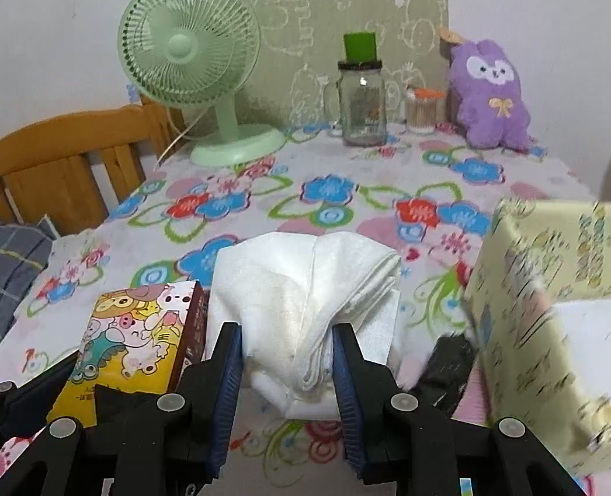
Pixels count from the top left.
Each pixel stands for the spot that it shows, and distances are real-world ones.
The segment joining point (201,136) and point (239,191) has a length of thirty-two centimetres.
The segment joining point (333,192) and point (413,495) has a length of forty-one centimetres.
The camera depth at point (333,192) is forty-five centimetres.
